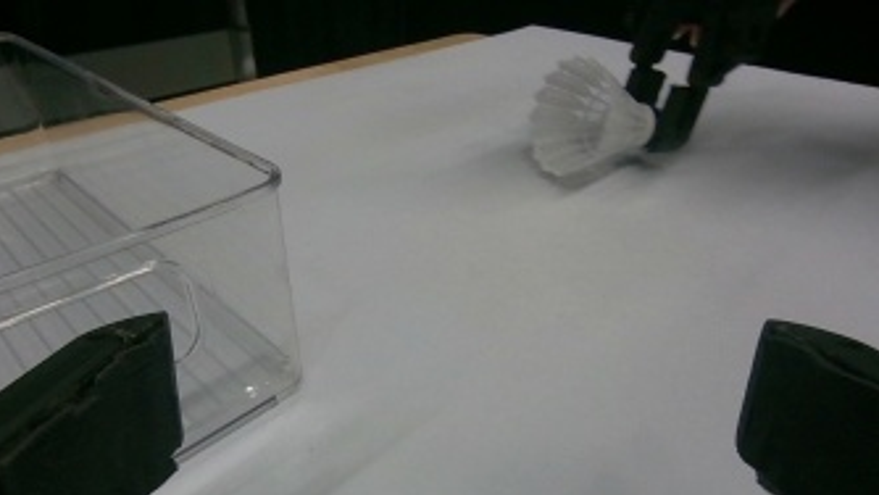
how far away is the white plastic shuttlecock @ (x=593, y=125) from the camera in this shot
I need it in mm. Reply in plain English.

Roughly 329 mm.

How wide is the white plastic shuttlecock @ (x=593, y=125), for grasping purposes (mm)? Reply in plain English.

Probably around 59 mm.

